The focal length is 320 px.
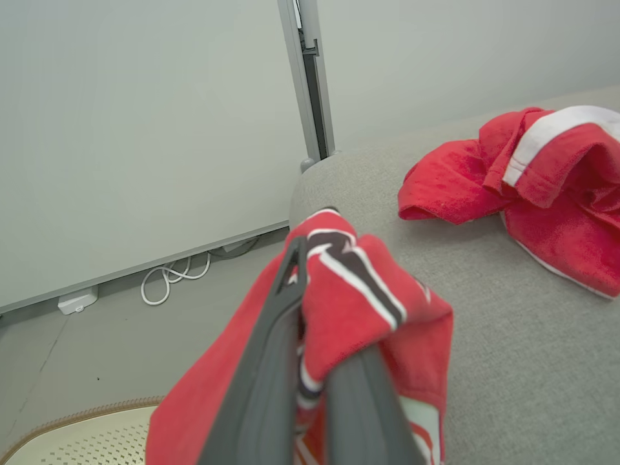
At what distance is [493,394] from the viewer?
0.191 m

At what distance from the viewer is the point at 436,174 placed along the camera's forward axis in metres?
0.270

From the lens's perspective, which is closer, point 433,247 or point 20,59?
point 433,247

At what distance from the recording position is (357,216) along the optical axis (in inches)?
14.34

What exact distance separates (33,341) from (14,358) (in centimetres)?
5.1

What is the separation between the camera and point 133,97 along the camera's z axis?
2.103ft

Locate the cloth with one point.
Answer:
(355, 290)

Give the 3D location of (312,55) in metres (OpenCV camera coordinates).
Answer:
(0.004, -0.390, 0.684)

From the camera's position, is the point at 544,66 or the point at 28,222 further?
the point at 544,66

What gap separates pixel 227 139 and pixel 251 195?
0.156 metres

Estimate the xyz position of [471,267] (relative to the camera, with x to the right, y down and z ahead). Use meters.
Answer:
(0.134, 0.029, 0.260)

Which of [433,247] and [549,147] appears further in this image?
[433,247]

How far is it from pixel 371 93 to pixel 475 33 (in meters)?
0.287

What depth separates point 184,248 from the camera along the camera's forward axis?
862 millimetres

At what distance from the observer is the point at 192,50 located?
623mm

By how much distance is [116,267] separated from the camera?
0.841m

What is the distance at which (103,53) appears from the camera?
1.927 ft

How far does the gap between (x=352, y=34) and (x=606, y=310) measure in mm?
684
